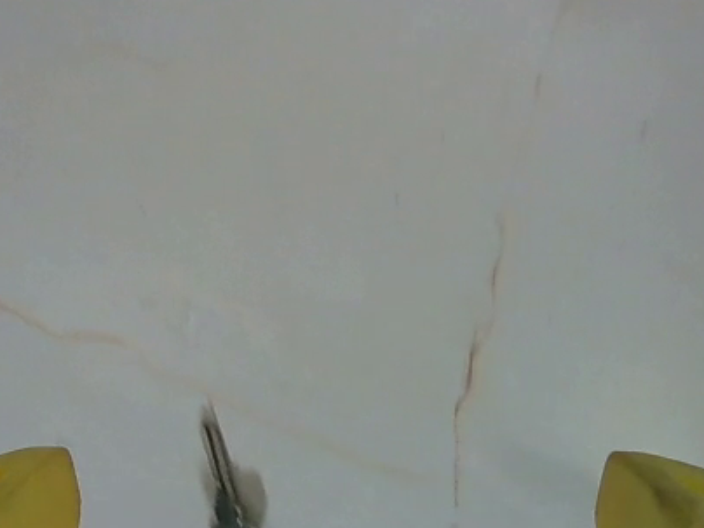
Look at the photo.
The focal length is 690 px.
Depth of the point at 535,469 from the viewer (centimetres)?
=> About 12.6 centimetres
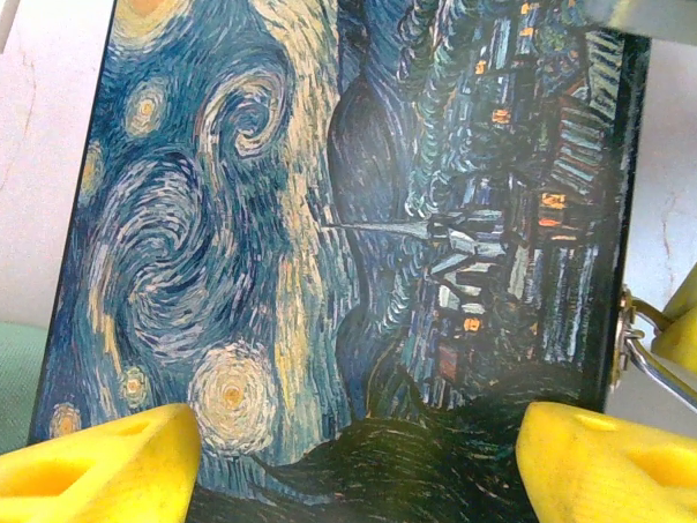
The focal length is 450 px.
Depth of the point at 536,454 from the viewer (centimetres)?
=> About 8.9 centimetres
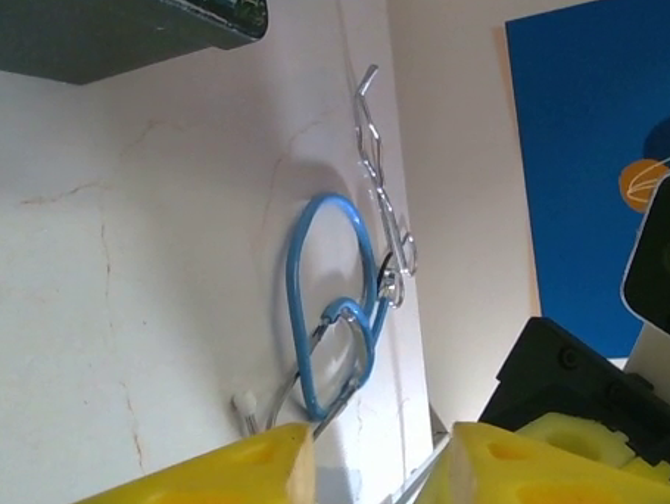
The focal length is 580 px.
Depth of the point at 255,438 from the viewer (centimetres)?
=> About 8.6 centimetres
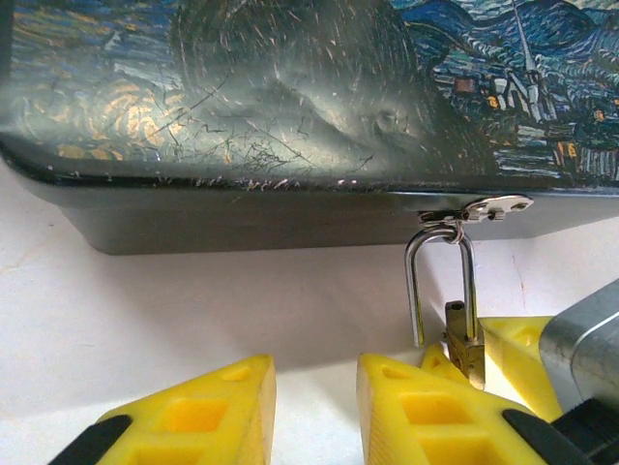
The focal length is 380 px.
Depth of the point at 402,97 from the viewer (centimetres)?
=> About 9.4 centimetres
